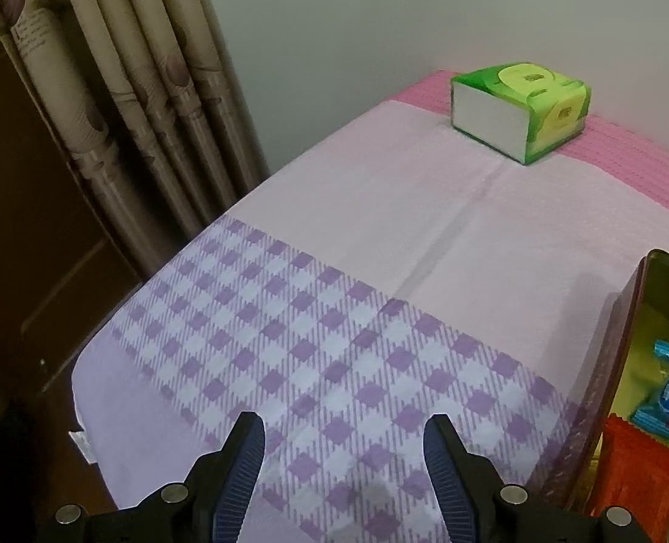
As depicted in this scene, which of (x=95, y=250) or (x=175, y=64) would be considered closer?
(x=175, y=64)

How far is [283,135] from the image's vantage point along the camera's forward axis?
0.876 m

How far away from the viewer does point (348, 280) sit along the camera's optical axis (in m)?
0.249

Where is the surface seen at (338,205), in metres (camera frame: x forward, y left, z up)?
(0.304, -0.003, 0.054)

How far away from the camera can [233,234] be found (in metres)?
0.303

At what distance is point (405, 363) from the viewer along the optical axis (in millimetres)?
202

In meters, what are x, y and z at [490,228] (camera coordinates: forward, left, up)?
(0.262, -0.115, 0.034)

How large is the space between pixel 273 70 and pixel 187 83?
0.198 m

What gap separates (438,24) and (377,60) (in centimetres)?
13.8

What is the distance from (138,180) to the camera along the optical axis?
78.1cm

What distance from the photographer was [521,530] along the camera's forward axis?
0.180 feet

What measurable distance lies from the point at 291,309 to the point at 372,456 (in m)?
0.109

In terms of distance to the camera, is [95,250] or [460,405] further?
[95,250]

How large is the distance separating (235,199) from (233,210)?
0.695 metres

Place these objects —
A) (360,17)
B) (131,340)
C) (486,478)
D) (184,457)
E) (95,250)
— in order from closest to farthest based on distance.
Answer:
(486,478), (184,457), (131,340), (360,17), (95,250)

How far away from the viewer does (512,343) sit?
0.197 metres

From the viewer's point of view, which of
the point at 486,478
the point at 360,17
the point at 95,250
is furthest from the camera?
the point at 95,250

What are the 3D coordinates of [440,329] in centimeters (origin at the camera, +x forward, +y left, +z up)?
(21.2, -6.2, -3.3)

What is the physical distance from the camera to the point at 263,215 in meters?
0.313

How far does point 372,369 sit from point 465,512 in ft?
0.449

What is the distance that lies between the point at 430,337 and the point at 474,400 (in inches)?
1.82

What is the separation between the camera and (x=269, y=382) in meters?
0.210

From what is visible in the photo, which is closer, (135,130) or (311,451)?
(311,451)
